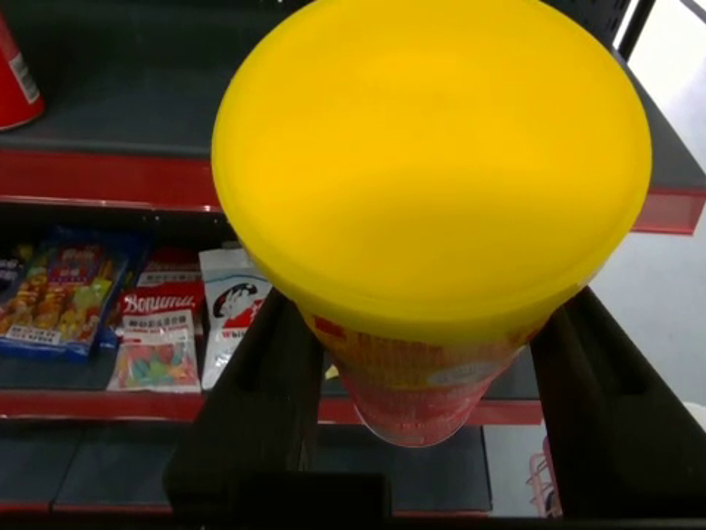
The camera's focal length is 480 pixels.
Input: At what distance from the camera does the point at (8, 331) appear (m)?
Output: around 0.749 m
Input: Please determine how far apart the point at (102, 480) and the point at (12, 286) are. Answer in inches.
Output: around 18.6 in
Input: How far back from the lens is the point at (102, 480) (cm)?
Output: around 104.3 cm
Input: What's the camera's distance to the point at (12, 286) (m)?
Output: around 0.801 m
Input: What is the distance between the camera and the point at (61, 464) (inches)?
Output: around 41.8 in
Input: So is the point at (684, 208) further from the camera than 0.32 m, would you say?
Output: yes
